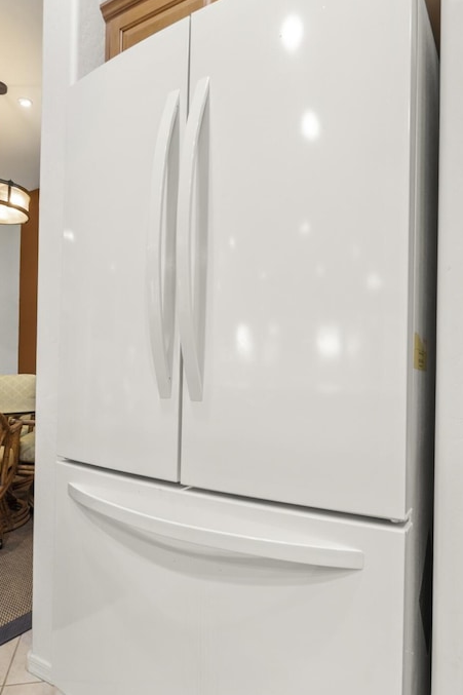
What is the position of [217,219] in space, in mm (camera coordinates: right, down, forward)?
(-31, -261, 971)

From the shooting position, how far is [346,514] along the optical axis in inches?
32.9

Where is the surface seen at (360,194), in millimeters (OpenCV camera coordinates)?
(219, -260, 826)

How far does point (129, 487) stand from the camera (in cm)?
107

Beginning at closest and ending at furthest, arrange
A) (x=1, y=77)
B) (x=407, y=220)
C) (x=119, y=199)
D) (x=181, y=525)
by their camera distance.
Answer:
(x=407, y=220) → (x=181, y=525) → (x=119, y=199) → (x=1, y=77)

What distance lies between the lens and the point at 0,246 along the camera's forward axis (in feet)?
16.8

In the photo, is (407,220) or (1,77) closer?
(407,220)

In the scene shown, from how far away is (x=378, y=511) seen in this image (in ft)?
2.59

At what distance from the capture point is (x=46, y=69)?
5.17 ft

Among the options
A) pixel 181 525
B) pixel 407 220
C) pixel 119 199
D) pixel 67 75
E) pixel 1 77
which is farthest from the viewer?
pixel 1 77

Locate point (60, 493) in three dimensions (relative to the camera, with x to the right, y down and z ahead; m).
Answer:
(-0.45, 0.39, 1.21)

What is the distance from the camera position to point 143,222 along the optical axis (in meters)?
1.08

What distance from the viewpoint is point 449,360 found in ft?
2.90

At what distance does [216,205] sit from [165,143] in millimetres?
189

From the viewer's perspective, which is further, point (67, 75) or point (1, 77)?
point (1, 77)

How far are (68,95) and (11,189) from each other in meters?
2.16

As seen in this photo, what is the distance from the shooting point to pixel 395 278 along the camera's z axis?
2.59ft

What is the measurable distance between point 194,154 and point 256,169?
14 cm

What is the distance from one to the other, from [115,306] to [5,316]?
4583 mm

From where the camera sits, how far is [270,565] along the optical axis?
862mm

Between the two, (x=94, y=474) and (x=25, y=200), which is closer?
(x=94, y=474)

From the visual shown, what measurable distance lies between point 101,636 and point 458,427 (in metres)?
0.93

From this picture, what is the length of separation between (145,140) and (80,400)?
65cm
